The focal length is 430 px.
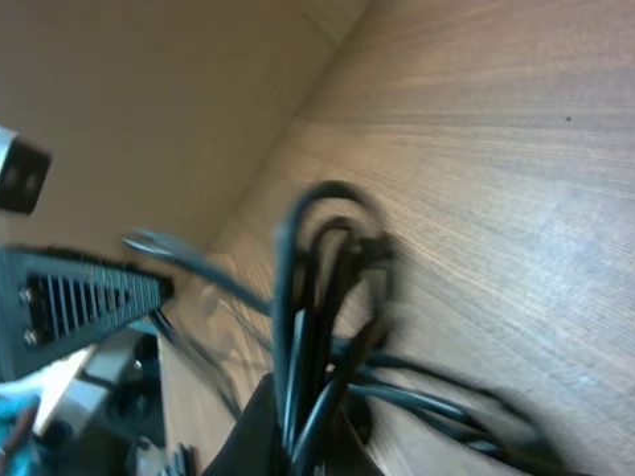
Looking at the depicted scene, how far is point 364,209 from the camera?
49.4 centimetres

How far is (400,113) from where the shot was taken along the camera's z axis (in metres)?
0.534

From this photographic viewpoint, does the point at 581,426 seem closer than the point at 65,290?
No

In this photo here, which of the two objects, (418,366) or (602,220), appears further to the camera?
(418,366)

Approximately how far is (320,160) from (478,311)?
1.274 ft

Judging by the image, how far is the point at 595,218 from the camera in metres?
0.283

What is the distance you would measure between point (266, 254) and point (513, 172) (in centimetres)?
37.4

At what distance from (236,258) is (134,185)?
0.246 meters

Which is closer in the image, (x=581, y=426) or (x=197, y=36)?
(x=581, y=426)

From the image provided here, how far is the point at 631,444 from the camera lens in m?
0.214

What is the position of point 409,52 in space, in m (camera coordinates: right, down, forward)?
(0.126, -0.257, 0.596)

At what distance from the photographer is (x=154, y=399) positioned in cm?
228.9

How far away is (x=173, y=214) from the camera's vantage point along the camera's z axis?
32.35 inches

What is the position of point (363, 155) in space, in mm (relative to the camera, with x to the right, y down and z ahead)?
(58, -107, 558)

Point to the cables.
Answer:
(322,291)

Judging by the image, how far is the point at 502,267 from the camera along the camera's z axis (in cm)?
31.7

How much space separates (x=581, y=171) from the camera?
1.007ft

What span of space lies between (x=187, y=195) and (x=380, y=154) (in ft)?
1.447
